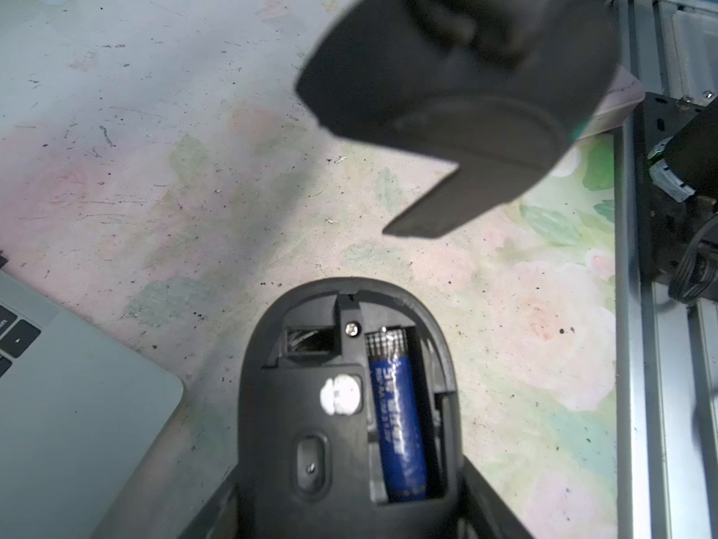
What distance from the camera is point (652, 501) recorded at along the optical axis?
0.15 m

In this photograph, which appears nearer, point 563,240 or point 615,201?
point 563,240

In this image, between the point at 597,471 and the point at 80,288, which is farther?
the point at 80,288

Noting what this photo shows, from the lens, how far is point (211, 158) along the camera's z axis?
9.37 inches

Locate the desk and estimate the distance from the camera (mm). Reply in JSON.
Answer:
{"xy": [166, 162], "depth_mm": 233}

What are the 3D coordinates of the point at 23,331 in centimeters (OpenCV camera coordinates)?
(-19.1, 3.3, 16.5)

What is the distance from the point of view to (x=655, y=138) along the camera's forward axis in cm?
27.0

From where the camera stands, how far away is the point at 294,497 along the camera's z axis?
2.49 inches

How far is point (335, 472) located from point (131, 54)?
38.3 cm

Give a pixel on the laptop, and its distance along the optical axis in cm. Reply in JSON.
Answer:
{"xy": [49, 421], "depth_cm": 14.6}

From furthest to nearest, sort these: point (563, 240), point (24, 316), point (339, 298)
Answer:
point (563, 240), point (24, 316), point (339, 298)

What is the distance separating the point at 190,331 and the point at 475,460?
17.3 cm

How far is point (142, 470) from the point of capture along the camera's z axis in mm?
141

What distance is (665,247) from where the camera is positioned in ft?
0.72

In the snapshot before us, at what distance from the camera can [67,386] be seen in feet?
0.50

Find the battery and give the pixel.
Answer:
[397,430]

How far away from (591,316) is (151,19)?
0.47 meters

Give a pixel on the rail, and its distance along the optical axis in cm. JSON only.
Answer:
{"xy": [630, 349], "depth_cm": 19.2}

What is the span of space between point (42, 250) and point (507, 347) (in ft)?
0.99

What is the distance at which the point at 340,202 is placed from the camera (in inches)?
8.96

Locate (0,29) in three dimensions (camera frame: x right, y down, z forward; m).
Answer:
(-0.340, -0.214, 0.293)

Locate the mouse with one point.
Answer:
(276, 421)
